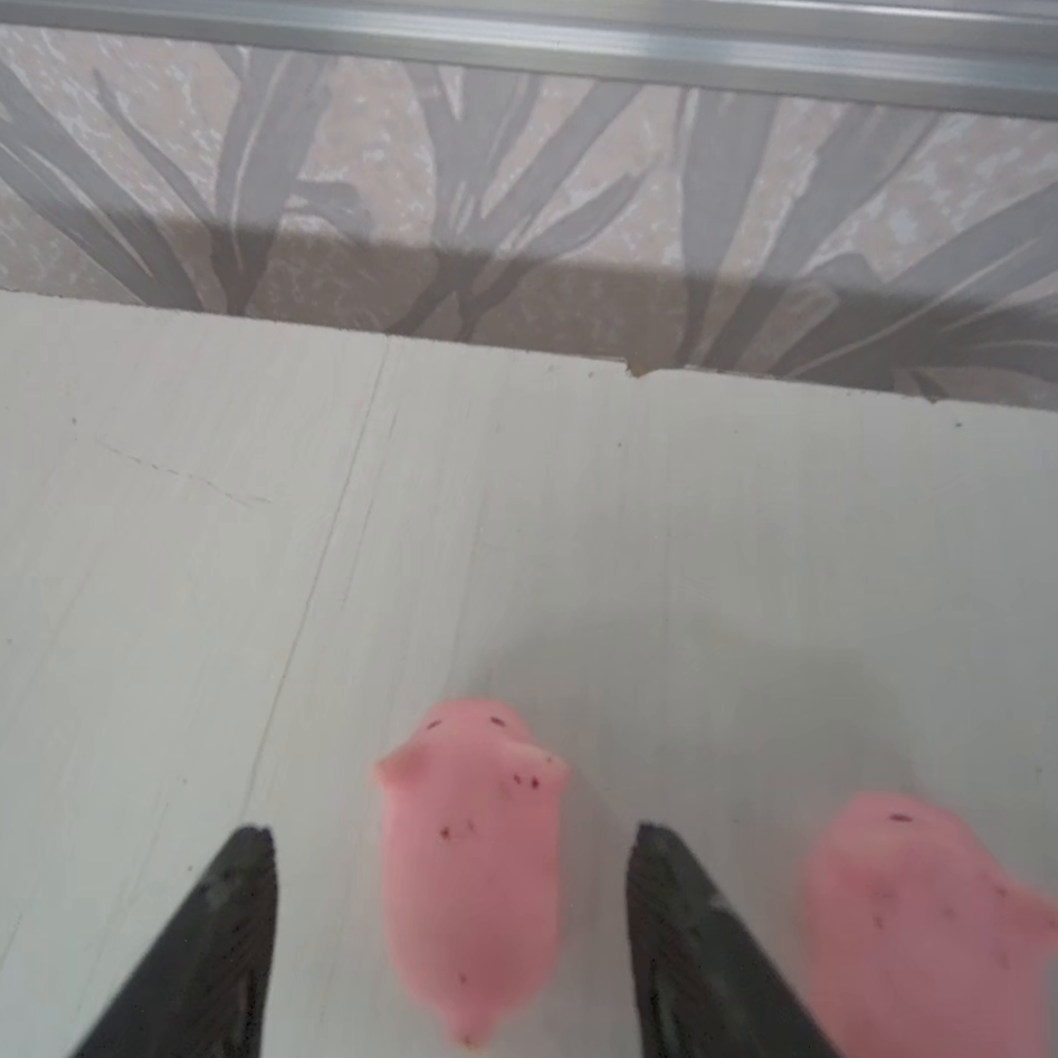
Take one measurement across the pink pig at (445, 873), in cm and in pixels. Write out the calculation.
Actual span ≈ 2.9 cm
Edge pixels: (383, 873), (558, 873)
Apparent span = 558 - 383 = 175 px
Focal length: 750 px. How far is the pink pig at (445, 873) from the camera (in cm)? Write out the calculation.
Distance from the camera = focal length * actual span / apparent span = 750 * 2.9 / 175 = 12.4 cm
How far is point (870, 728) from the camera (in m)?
0.152
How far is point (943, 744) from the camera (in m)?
0.149
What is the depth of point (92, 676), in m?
0.167
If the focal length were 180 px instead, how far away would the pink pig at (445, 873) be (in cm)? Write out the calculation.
Distance from the camera = focal length * actual span / apparent span = 180 * 2.9 / 175 = 3.0 cm
